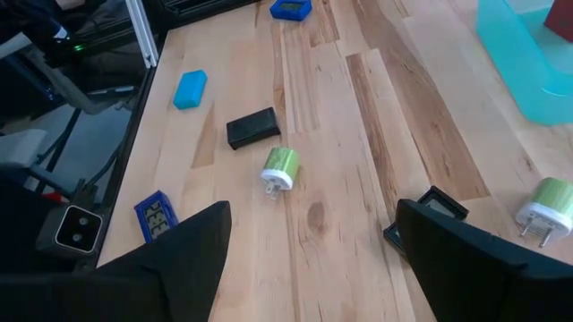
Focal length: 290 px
Q1. side-to-side offset of the blue block near column 193, row 79 from fingertips
I need it in inches. A rough figure will do. Say it as you would aloud.
A1. left by six inches

Q2. For alignment with the red block near column 558, row 21, would you move the gripper left or right?
A2. right

Q3. How far forward until the jaws are level with the blue block near column 193, row 79? I need it in inches. A rough figure will do. Say it as you would aloud.
A3. fourteen inches

Q4. Would moving the gripper 4 inches in its pointing direction leave it still before the red block near column 558, row 21? (yes/no)
A4. yes

Q5. How much should the hand move up or down, in its own frame, to line up with the red block near column 558, row 21? I need it in inches. A rough figure will do. Say it as you would aloud.
A5. up by three inches

